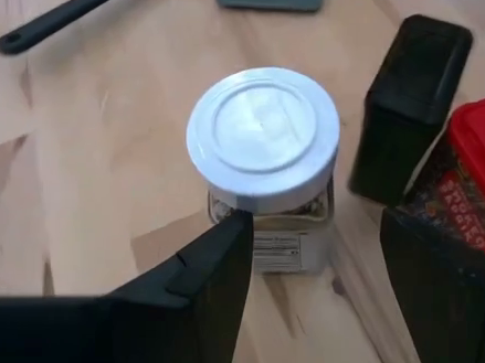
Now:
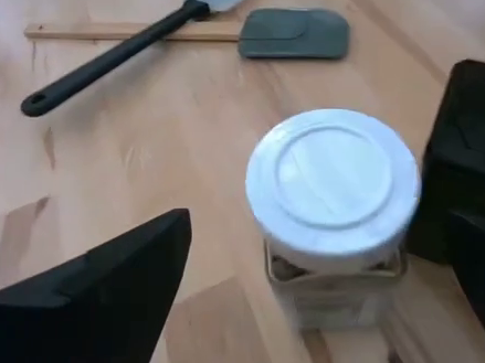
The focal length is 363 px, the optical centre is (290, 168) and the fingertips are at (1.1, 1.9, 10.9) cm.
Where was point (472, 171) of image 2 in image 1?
[403, 114]
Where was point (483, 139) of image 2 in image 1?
[418, 87]
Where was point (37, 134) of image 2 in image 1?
[13, 73]
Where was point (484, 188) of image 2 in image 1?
[413, 129]
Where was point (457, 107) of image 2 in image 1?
[401, 58]
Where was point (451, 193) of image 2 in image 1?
[387, 134]
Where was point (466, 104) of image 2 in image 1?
[410, 55]
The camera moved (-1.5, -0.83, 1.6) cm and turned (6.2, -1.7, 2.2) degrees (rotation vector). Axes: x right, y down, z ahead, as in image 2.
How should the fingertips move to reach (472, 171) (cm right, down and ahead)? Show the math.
Match in image 1: (403, 114)
Lens distortion: small
With the camera's turn undone = (403, 114) rotated by (-6.2, 1.7, -2.2) degrees = (412, 149)
Parallax in x = 412 - 472 = -60 px
Pixels from centre = 412 - 290 = 122 px
Depth = (focal length * move right - pixels from centre * move ahead) / parallax = (363 * (-1.5) - 122 * 1.6) / (-60) = (-544.5 - 195.2) / (-60) = -739.7 / (-60) = 12.3 cm
Right of the camera = (x - centre x) * depth / focal length = (472 - 290) * 12.3 / 363 = 6.2 cm
Down from the camera = (y - centre y) * depth / focal length = (171 - 168) * 12.3 / 363 = 0.1 cm
From the fingertips = (right, down, depth) - fingertips = (6.2, 0.1, 12.3) - (1.1, 1.9, 10.9) = (5.1, -1.8, 1.4) cm
If I closed now, would that point be between the fingertips? no
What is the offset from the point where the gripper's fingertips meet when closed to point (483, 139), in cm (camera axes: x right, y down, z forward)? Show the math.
Match in image 1: (418, 87)
Lens distortion: small
With the camera's turn undone = (418, 87) rotated by (-6.2, 1.7, -2.2) degrees = (425, 122)
Parallax in x = 425 - 483 = -58 px
Pixels from centre = 425 - 290 = 135 px
Depth = (focal length * move right - pixels from centre * move ahead) / parallax = (363 * (-1.5) - 135 * 1.6) / (-58) = (-544.5 - 216) / (-58) = -760.5 / (-58) = 13.1 cm
Right of the camera = (x - centre x) * depth / focal length = (483 - 290) * 13.1 / 363 = 7.0 cm
Down from the camera = (y - centre y) * depth / focal length = (139 - 168) * 13.1 / 363 = -1.0 cm
From the fingertips = (right, down, depth) - fingertips = (7.0, -1.0, 13.1) - (1.1, 1.9, 10.9) = (5.9, -2.9, 2.2) cm
If I closed now, would that point be between the fingertips? no
